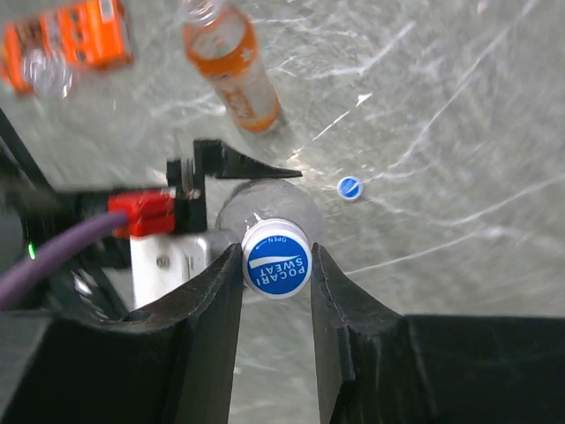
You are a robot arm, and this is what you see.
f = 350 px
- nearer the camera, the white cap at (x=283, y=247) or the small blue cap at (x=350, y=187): The white cap.
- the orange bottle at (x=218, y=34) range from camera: 10.9 inches.
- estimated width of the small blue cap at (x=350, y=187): 1.2 inches.
